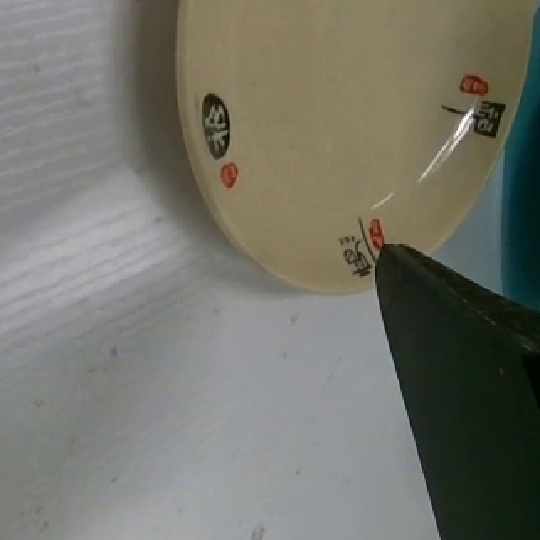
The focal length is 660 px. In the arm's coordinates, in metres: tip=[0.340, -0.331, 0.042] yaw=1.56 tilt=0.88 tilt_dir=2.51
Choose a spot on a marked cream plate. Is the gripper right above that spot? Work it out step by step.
Marked cream plate: at (360, 27)
Spot straight below the gripper: (119, 229)
Error right in the image ≈ 0.084 m
Error up in the image ≈ 0.052 m
Image right, in the arm's axes = (cos(yaw), sin(yaw)) = (cos(1.56), sin(1.56)) = (0.011, 1.000)
Image up, in the arm's axes = (-sin(yaw), cos(yaw)) = (-1.000, 0.011)
Move = error right * image right + error up * image up = 0.084 * (0.011, 1.000) + 0.052 * (-1.000, 0.011) = (-0.051, 0.085) m
New position = tip + move = (0.340, -0.331) + (-0.051, 0.085) = (0.289, -0.246) m
Distance to move = sqrt((-0.051)^2 + 0.085^2) = 0.099 m
Lined up (within 0.02 m)? 0.099 >= 0.02, so no
